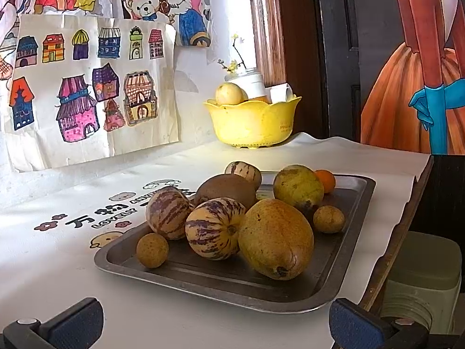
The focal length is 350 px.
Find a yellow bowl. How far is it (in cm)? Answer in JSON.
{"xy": [249, 123], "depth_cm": 65.8}
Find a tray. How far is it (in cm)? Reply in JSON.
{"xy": [231, 282], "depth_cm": 25.6}
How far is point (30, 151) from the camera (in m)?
0.474
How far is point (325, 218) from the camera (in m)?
0.302
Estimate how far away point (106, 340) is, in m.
0.204
